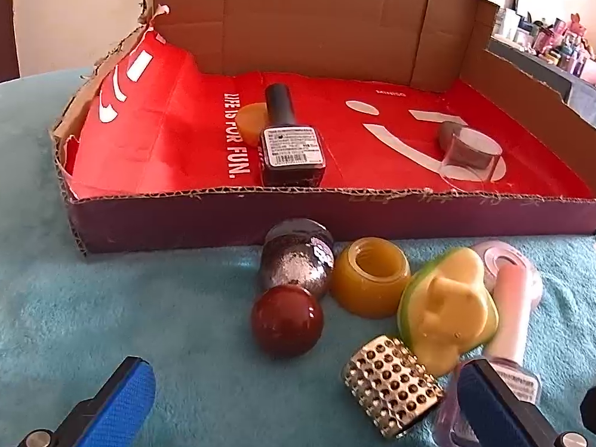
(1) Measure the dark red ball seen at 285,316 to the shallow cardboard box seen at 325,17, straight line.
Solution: It's about 12.7 inches.
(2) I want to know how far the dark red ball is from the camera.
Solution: 4.9 inches.
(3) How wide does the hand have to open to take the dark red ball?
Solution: About 1.0 inches, judging by the image.
